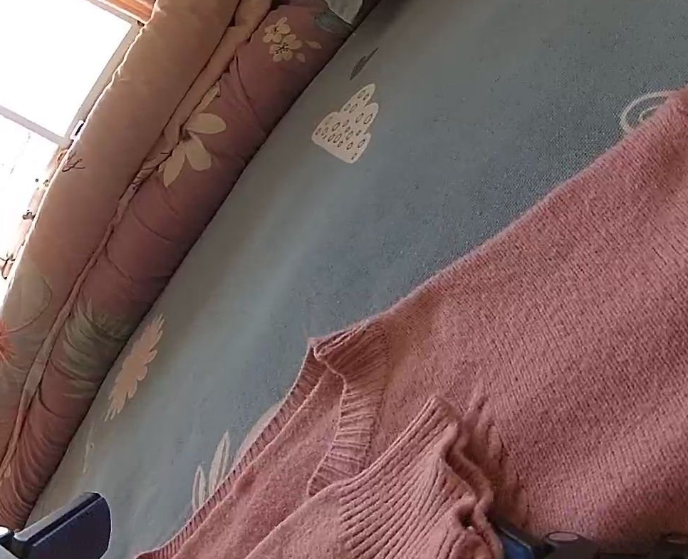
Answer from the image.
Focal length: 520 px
Tell me whether the point at (521,38) is closer to the camera than the point at (347,99).
[A] Yes
[B] No
Answer:
[A]
How far into the scene is the point at (13,122), counting from the camera?
[A] 85.2cm
[B] 317.0cm
[C] 132.0cm
[D] 204.6cm
Answer:
[D]
depth from camera for the point at (440,520)
[A] 18.7cm
[B] 12.7cm
[C] 5.9cm
[D] 8.6cm
Answer:
[B]
Which lies at a shorter distance from the camera: the point at (326,104) or the point at (176,90)?
[A] the point at (176,90)
[B] the point at (326,104)
Answer:
[B]
